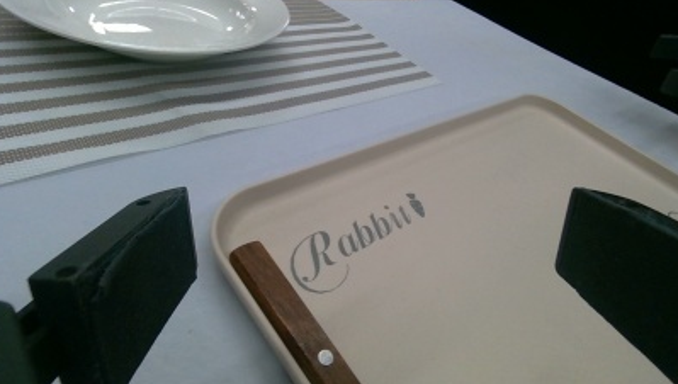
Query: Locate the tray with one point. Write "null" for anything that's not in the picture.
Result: (486, 271)
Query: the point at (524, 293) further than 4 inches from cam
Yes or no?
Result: Yes.
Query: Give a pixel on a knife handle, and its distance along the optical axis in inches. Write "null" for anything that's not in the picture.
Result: (294, 325), 6 inches
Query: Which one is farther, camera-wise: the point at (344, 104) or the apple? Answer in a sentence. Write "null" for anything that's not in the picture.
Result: null
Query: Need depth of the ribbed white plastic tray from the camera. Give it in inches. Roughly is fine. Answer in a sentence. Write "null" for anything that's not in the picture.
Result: null
